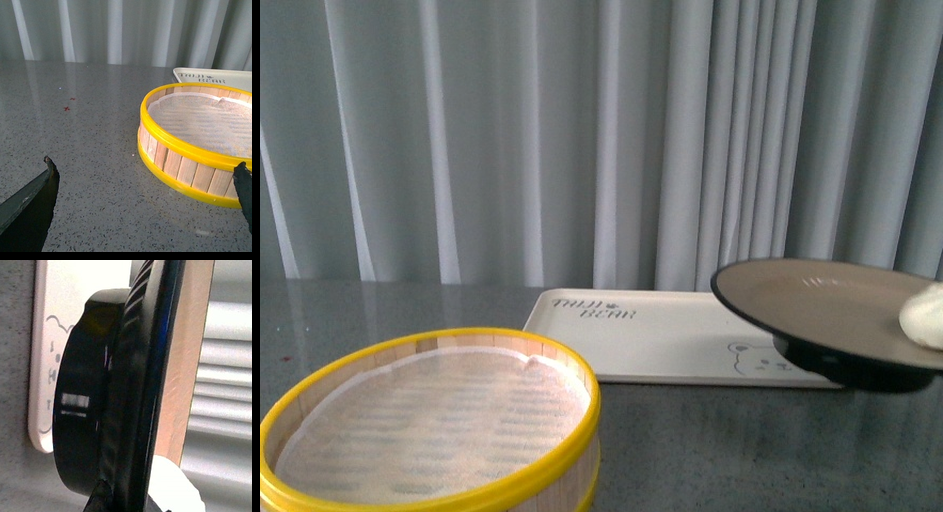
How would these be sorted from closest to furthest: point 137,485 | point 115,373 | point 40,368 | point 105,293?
1. point 137,485
2. point 115,373
3. point 105,293
4. point 40,368

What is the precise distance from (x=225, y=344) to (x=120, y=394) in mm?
471

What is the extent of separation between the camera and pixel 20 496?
0.28 m

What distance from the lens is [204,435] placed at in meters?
0.57

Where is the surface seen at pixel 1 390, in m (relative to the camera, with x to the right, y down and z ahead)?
(-0.093, 0.003, 0.233)

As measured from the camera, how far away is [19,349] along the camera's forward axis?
9.97 inches

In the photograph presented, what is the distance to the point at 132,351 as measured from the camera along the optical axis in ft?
0.28

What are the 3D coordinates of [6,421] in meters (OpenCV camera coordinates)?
(-0.093, 0.027, 0.244)

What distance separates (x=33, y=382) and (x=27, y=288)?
75 mm

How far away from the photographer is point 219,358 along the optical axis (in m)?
0.53

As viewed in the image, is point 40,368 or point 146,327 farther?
point 40,368

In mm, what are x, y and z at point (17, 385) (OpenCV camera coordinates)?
(-88, -1, 255)

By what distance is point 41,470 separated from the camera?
31.7 cm

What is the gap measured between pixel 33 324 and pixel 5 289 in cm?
4.5

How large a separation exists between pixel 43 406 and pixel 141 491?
0.23 m

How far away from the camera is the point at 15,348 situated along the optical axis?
0.25 meters

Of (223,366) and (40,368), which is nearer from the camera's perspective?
(40,368)

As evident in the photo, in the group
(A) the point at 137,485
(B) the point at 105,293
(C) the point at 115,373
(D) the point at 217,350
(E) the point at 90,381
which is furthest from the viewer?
(D) the point at 217,350

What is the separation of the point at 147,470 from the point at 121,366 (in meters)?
0.03

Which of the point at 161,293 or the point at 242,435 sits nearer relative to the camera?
the point at 161,293

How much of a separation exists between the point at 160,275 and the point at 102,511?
0.187ft

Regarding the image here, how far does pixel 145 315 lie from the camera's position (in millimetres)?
79

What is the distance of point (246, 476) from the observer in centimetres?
54.5
